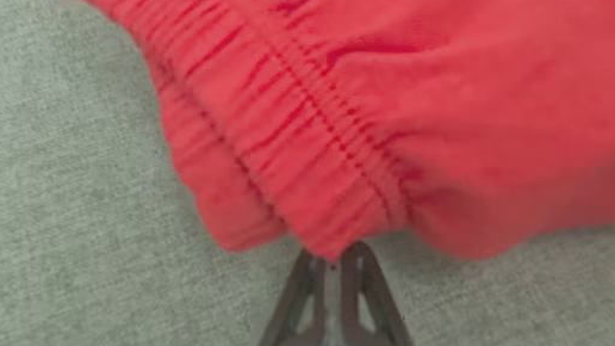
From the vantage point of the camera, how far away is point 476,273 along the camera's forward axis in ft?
0.381

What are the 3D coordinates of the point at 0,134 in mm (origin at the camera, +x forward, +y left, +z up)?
(137, 72, 9)

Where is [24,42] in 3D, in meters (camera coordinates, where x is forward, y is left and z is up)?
(0.152, 0.073, 0.033)

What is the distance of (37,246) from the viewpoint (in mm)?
122

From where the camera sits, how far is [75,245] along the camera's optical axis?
0.122 metres

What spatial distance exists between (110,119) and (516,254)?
9.6 cm

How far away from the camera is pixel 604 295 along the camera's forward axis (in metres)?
0.114

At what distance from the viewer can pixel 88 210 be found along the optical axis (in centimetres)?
12.6

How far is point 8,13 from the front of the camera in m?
0.158

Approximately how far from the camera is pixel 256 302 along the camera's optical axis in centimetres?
11.5

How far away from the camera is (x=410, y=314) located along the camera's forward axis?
0.113m

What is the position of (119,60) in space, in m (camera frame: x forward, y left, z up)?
(0.147, 0.047, 0.028)

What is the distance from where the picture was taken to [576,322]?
0.112 metres

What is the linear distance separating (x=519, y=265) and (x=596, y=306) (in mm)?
17

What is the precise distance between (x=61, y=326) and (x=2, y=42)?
8.0 cm
